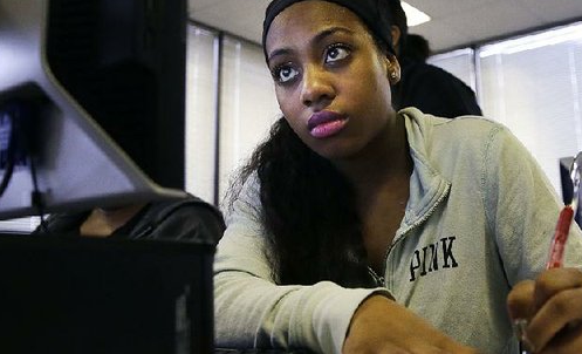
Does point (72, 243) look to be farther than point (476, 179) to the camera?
No

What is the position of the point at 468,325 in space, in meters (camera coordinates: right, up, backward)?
(0.25, -0.21, -0.93)

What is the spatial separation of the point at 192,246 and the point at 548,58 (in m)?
4.66

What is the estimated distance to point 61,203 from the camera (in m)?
0.55

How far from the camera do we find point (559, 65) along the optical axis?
4.61 m

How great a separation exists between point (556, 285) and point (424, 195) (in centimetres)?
42

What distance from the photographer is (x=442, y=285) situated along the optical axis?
931 millimetres

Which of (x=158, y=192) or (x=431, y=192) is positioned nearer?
(x=158, y=192)

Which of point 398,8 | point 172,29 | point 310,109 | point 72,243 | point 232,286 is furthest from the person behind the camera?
point 398,8

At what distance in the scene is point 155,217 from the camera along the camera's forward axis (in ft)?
3.50

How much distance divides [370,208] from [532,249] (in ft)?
1.07

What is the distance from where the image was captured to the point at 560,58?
15.1 ft

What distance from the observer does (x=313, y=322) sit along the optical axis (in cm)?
68

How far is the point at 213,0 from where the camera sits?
4169 mm

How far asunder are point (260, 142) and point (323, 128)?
322mm

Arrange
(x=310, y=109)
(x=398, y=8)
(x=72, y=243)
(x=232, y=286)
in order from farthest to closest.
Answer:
1. (x=398, y=8)
2. (x=310, y=109)
3. (x=232, y=286)
4. (x=72, y=243)

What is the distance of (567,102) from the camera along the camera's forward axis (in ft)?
15.0

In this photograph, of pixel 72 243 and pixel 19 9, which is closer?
pixel 72 243

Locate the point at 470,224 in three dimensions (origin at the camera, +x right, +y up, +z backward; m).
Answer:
(0.26, -0.07, -0.96)

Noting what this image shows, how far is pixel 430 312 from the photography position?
931 mm

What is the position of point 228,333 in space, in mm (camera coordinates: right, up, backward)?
(-71, -181, -791)

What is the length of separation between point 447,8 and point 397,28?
128 inches

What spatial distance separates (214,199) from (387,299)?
13.1 ft
